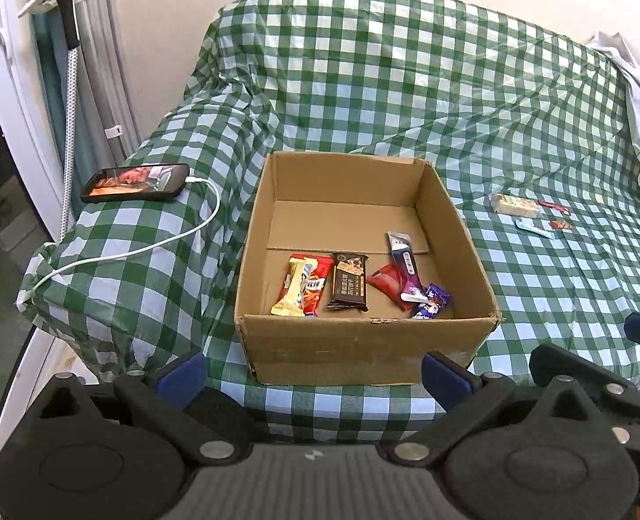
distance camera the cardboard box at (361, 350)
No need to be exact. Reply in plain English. It's 336 mm away.
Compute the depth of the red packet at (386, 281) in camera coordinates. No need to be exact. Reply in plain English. Depth: 461 mm.
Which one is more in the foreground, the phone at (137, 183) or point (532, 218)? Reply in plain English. The phone at (137, 183) is nearer.
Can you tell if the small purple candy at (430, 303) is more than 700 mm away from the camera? No
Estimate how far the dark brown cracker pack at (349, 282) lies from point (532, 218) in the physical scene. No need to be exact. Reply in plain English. I'd say 505 mm.
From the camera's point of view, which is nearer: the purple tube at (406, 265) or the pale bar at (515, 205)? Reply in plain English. The purple tube is closer to the camera.
